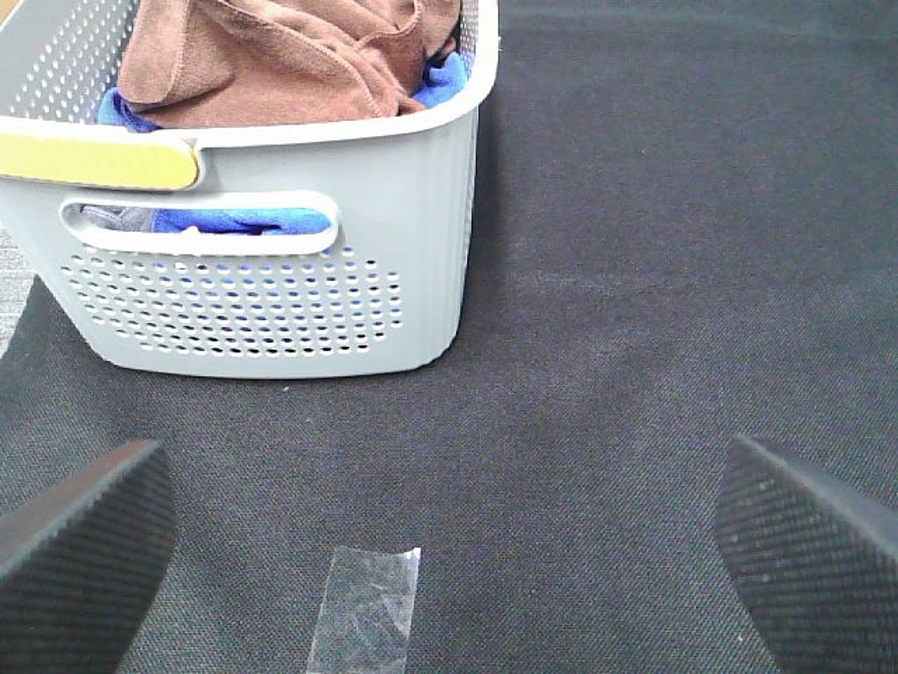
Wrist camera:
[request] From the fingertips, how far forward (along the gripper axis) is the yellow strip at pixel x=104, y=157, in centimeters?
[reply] 18.0 cm
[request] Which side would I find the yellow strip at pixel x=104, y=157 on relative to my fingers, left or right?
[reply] Left
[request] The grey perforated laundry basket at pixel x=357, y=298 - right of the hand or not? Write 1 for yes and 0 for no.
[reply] 0
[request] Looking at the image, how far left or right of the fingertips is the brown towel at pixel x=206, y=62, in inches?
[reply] 6.0 in left
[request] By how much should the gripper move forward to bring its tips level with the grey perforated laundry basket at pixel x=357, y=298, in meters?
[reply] 0.238 m
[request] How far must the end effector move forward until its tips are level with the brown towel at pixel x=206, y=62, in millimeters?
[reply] 392 mm
